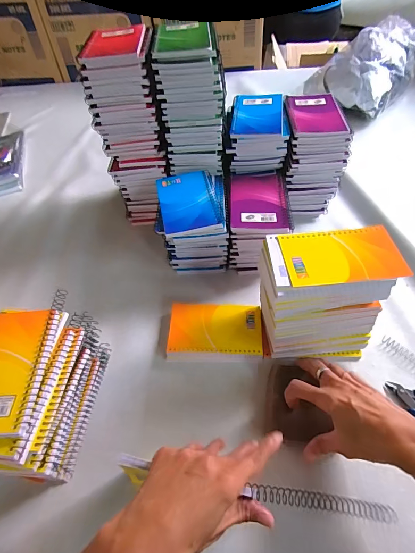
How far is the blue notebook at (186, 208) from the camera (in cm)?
49.3
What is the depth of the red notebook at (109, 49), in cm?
47.9
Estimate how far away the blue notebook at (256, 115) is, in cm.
54.4
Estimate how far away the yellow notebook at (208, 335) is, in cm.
46.9
